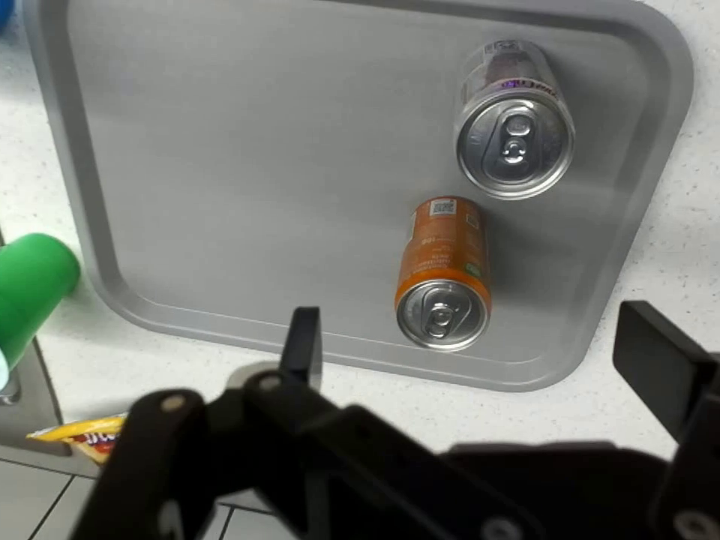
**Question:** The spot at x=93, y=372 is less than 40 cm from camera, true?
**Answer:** nope

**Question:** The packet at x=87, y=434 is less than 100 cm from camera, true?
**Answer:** yep

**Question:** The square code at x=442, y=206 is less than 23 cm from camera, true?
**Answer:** nope

